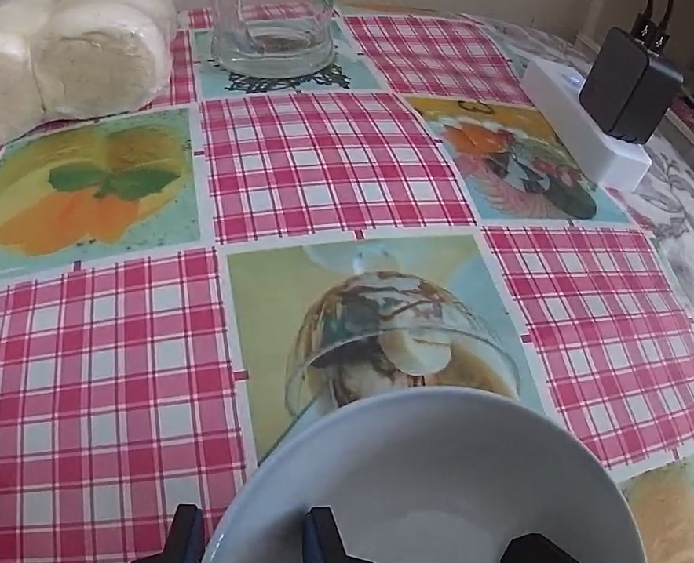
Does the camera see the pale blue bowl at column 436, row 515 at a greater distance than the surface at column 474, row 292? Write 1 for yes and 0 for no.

0

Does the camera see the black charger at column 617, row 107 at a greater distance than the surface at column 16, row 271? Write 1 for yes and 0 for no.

1

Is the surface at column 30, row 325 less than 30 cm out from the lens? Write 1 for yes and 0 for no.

1

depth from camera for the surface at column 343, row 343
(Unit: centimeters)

around 18.0 cm

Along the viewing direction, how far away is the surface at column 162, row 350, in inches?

around 6.6 in

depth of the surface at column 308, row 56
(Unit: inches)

around 11.8 in

